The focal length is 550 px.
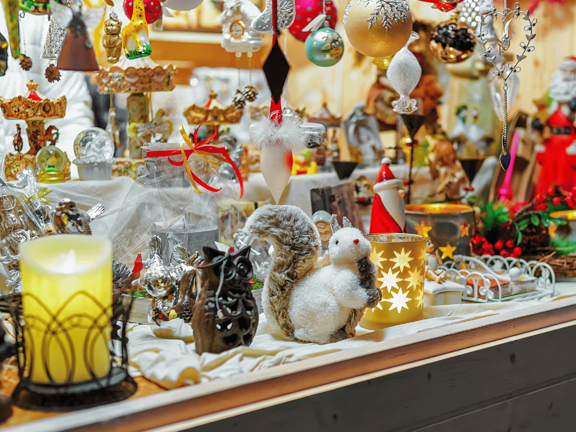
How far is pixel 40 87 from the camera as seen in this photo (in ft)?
5.76

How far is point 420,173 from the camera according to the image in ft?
6.70

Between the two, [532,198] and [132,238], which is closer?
[132,238]

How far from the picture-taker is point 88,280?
642mm

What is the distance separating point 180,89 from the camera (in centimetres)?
272

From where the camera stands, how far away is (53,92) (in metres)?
1.92

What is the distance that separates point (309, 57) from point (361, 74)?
1338 mm

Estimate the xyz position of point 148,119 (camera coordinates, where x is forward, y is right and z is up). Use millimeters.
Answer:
(1692, -425, 293)

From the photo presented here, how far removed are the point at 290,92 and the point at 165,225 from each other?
1.94 metres

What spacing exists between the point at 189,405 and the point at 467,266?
825 mm

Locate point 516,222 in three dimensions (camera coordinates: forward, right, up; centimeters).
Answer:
(136, 56, -2)

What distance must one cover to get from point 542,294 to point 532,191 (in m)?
1.32

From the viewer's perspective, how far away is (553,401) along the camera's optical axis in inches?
39.9

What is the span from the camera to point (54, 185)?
131cm

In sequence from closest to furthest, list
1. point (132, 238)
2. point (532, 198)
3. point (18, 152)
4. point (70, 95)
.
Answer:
point (132, 238)
point (18, 152)
point (70, 95)
point (532, 198)

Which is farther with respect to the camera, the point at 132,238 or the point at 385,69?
the point at 385,69

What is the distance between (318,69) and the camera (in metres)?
2.76

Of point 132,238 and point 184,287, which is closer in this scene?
point 184,287

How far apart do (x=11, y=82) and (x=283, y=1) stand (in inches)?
35.6

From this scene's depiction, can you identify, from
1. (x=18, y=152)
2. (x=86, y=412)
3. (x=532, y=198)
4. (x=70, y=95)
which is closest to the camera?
(x=86, y=412)

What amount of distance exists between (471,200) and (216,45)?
1.58m

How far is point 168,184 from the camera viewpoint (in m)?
1.11

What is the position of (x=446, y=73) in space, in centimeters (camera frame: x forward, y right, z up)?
(246, 70, 63)
